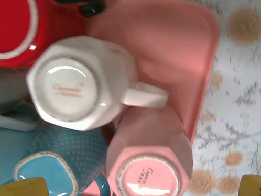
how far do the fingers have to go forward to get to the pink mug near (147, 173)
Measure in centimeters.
About 4.7cm.
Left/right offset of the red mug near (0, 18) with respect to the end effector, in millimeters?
About 111mm left.
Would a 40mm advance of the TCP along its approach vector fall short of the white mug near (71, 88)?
Yes.
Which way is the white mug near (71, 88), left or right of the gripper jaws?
For the white mug near (71, 88), it's left.
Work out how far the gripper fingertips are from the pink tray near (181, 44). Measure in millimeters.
approx 183mm
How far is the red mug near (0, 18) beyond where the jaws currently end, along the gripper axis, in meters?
About 0.106m, forward only.
